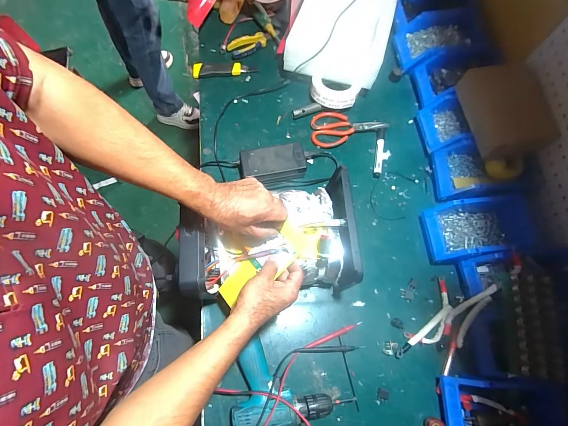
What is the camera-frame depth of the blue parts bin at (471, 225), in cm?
63.6
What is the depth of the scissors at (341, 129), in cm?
74.6
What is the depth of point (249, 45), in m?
0.804
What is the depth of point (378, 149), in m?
0.712
